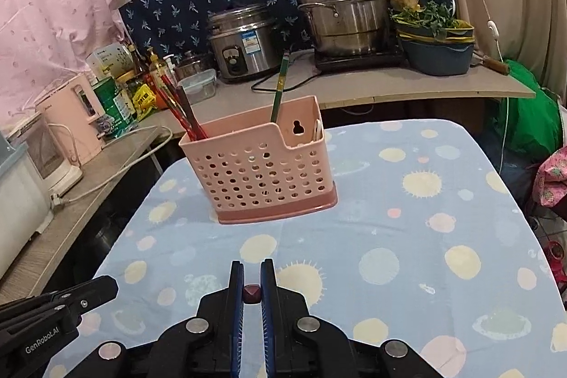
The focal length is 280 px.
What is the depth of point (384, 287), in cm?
26.6
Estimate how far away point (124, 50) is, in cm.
110.2
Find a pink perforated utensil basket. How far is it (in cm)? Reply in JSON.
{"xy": [257, 168], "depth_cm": 36.2}
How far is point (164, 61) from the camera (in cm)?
103.3
